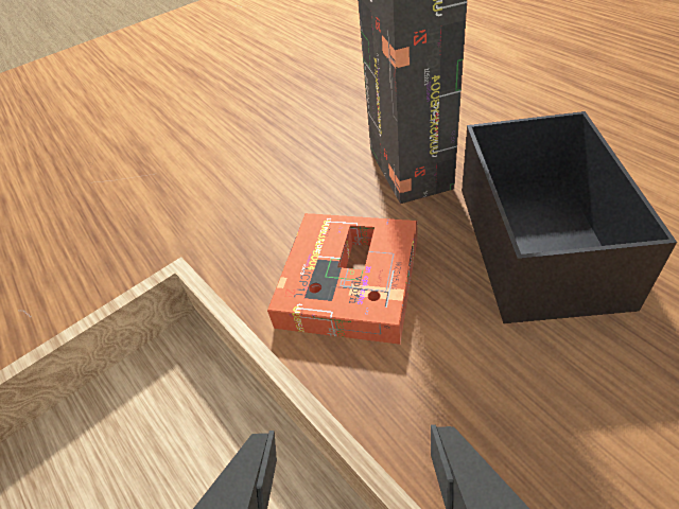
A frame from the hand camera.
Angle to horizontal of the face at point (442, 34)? About 90 deg.
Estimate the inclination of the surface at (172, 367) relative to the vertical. About 90 deg.
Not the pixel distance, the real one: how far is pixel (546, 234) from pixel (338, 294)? About 122 mm.
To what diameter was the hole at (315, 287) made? About 7 mm.
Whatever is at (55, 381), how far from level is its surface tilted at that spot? About 90 deg.
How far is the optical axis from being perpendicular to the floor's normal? About 47 deg.
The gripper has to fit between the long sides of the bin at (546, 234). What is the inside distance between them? About 60 mm.
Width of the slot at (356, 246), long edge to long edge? About 14 mm.
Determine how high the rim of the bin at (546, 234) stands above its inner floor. About 45 mm.
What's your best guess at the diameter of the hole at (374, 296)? About 6 mm.
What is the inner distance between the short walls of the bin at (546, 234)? About 97 mm.
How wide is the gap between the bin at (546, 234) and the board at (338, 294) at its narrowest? About 33 mm.
